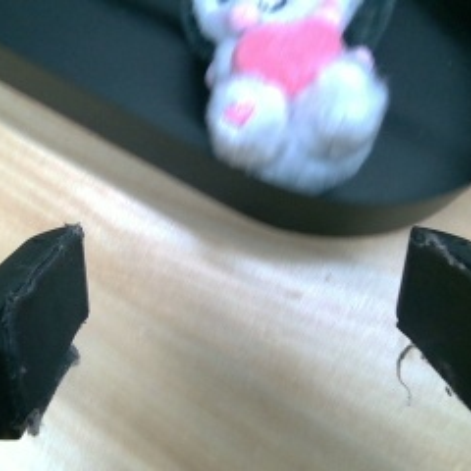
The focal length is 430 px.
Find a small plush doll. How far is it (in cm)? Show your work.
Pixel: (299, 93)
Endpoints: (210, 97), (387, 97)
Apparent size = 387 − 210 = 177 px
Actual size ≈ 4.8 cm
Distance = focal length × actual size ÷ apparent size = 430 × 4.8 ÷ 177 = 11.7 cm
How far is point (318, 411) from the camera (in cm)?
13.2
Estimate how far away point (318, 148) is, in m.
0.121
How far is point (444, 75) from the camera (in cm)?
18.3
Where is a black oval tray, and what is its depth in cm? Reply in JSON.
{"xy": [93, 53], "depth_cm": 17.7}
